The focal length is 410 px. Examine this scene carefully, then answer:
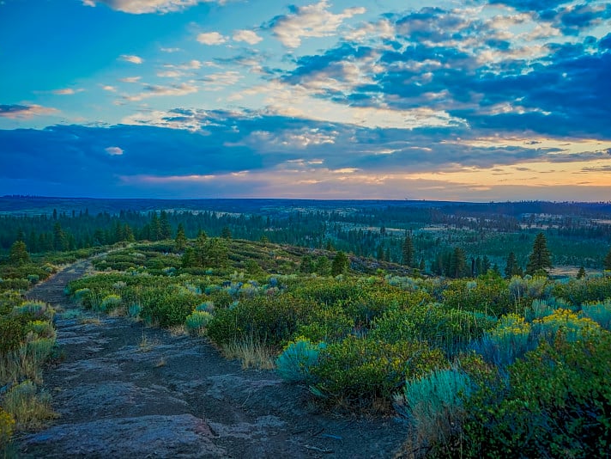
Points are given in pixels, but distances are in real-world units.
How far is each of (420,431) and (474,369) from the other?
91cm

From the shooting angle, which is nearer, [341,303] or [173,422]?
[173,422]

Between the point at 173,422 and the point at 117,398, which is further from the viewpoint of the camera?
the point at 117,398

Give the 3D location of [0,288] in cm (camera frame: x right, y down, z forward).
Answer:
(-1707, 331, 2301)

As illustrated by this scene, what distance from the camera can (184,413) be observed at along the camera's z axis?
5.65 meters

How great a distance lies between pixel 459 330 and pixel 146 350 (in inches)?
269

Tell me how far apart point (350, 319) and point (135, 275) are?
75.7ft

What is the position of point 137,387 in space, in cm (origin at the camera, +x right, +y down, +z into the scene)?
(-279, 262, 682)

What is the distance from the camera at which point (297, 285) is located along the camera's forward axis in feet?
52.2

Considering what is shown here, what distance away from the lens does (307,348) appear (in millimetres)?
6459

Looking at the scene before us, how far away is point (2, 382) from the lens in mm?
6768

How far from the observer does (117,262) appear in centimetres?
4068

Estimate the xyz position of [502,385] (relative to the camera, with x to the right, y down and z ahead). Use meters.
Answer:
(1.80, 1.43, 3.74)

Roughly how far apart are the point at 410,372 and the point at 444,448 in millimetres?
1706

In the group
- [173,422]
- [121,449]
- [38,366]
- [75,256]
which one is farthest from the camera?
[75,256]

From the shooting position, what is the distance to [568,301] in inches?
333

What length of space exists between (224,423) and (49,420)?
2.23 metres

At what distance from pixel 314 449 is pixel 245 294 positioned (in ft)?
36.0

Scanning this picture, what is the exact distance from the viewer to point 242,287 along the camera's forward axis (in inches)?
670

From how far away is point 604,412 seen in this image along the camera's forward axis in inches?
112

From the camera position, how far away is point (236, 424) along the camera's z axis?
5277mm

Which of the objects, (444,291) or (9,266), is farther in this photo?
(9,266)

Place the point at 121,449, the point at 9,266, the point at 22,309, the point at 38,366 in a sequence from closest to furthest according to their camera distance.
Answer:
1. the point at 121,449
2. the point at 38,366
3. the point at 22,309
4. the point at 9,266
